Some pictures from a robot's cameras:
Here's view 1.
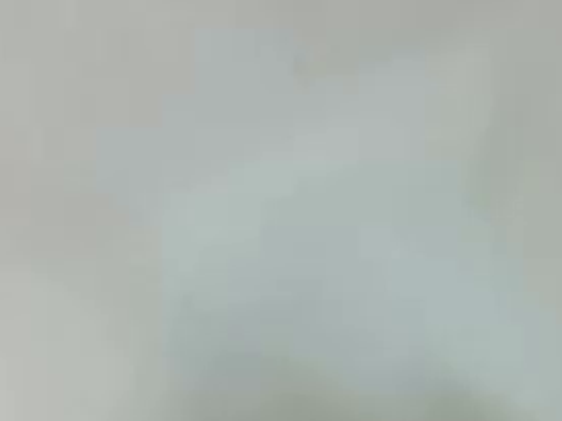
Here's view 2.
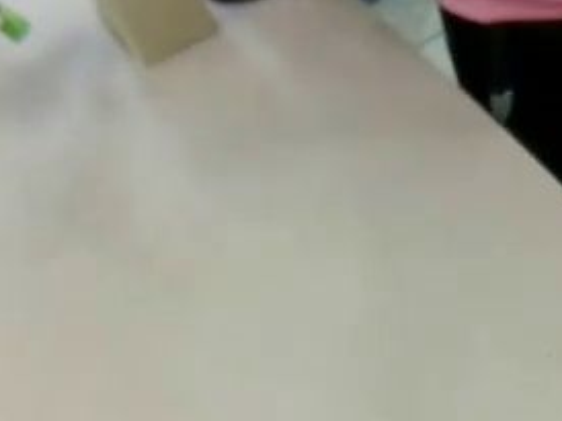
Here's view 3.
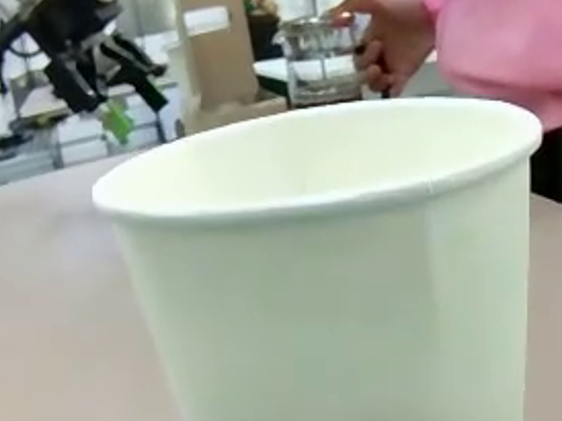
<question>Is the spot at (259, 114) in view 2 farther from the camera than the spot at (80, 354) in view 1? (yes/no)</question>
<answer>yes</answer>
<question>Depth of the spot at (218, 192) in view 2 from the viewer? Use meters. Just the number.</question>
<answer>0.595</answer>
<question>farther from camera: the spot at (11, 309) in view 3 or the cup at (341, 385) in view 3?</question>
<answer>spot at (11, 309) in view 3</answer>
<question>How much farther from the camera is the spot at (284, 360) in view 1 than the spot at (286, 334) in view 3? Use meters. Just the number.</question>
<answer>0.131</answer>
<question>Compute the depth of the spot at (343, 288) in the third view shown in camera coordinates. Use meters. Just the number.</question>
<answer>0.110</answer>
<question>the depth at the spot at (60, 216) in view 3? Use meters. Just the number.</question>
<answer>0.850</answer>
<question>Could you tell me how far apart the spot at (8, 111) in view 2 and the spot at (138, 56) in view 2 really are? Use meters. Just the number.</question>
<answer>0.149</answer>
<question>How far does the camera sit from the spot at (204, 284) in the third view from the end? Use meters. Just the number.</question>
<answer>0.249</answer>
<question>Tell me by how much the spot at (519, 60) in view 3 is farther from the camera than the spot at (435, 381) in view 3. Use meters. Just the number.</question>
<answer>0.501</answer>
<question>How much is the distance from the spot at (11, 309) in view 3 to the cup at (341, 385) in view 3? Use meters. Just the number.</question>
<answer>0.522</answer>
